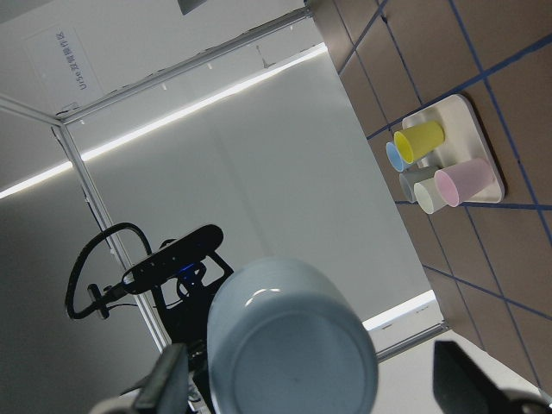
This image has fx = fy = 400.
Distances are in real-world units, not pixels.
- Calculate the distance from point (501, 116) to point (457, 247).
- 47.5 cm
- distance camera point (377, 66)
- 102.6 cm
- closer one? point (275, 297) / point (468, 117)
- point (275, 297)
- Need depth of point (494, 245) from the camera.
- 85.7 cm
